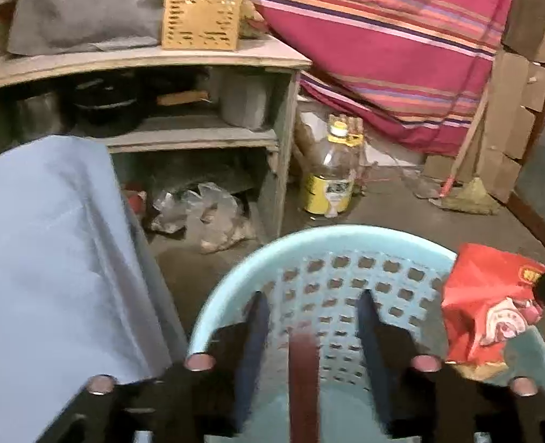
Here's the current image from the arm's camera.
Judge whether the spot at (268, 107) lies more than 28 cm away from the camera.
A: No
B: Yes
B
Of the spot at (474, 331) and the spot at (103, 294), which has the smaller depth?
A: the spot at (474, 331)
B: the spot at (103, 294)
A
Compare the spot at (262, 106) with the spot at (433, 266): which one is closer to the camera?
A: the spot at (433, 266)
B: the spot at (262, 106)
A
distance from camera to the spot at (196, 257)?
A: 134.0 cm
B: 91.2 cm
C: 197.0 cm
B
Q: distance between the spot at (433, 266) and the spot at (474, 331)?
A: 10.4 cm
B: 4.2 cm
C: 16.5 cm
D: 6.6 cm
A
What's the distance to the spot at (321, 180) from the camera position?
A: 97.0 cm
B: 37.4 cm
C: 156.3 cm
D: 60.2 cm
A
